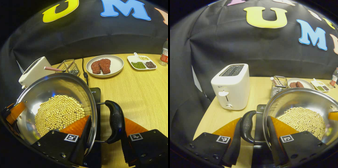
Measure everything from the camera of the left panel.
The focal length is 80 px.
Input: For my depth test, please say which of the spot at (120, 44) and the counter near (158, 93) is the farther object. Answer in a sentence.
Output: The spot at (120, 44) is further away.
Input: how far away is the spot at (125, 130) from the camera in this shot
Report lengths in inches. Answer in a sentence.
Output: It's 2.8 in away.
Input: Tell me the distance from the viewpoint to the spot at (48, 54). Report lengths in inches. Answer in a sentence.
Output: Its depth is about 21.2 in.
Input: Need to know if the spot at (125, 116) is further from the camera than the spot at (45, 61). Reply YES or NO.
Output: NO
